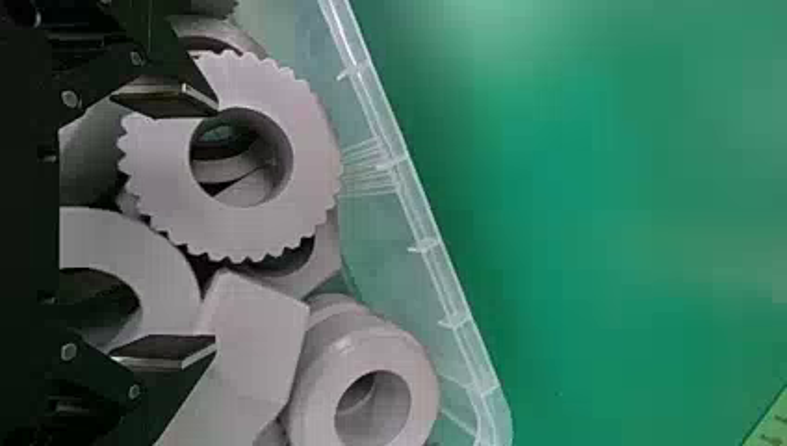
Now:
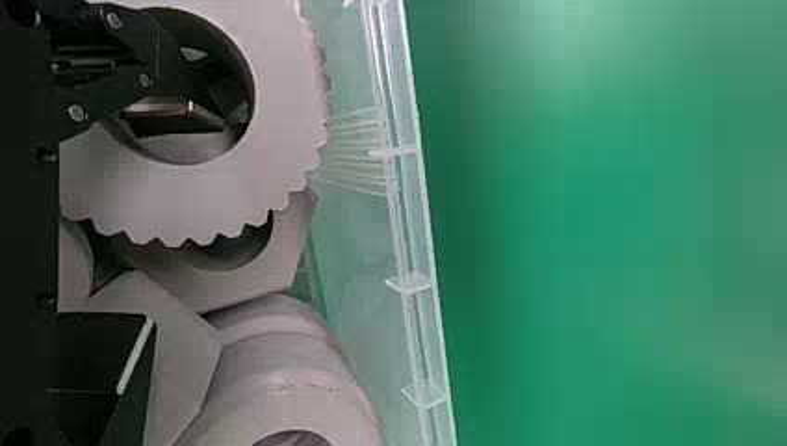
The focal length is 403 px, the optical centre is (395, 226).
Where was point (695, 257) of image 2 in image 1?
[619, 191]
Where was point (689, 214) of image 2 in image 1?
[605, 159]
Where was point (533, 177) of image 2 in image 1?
[473, 160]
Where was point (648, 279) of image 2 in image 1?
[586, 218]
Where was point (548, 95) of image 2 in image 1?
[468, 94]
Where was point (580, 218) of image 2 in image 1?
[518, 183]
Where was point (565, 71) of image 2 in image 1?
[477, 73]
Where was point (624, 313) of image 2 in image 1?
[573, 249]
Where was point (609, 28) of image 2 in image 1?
[504, 31]
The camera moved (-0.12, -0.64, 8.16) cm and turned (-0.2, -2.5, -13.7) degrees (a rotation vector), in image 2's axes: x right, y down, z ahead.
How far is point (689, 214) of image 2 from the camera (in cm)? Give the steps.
Match in image 1: (605, 159)
Lens distortion: small
Without the rotation = (605, 159) rotated by (0.2, 2.5, 13.7) degrees = (638, 211)
Disparity in x = 638 - 689 = -51 px
Pixels from centre = 638 - 395 = 243 px
Depth = (focal length · move right - pixels from centre · move ahead) / disparity = (403 · (-0.12) - 243 · 8.16) / (-51) = (-48.36 - 1982.88) / (-51) = -2031.24 / (-51) = 39.8 cm
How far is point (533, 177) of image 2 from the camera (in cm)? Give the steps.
Match in image 1: (473, 160)
Lens distortion: small
Without the rotation = (473, 160) rotated by (0.2, 2.5, 13.7) degrees = (505, 181)
Disparity in x = 505 - 533 = -28 px
Pixels from centre = 505 - 395 = 110 px
Depth = (focal length · move right - pixels from centre · move ahead) / disparity = (403 · (-0.12) - 110 · 8.16) / (-28) = (-48.36 - 897.6) / (-28) = -945.96 / (-28) = 33.8 cm
